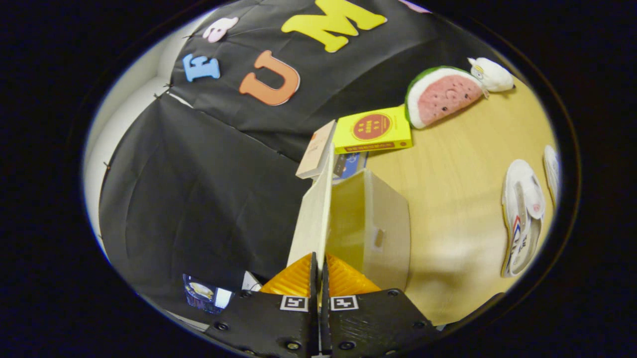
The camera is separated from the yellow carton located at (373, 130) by 46.1 centimeters.
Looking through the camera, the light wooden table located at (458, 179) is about 26.0 centimeters away.
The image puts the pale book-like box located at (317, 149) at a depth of 63.2 centimeters.
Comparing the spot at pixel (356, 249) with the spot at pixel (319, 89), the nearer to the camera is the spot at pixel (356, 249).
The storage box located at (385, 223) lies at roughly 23.3 centimeters from the camera.
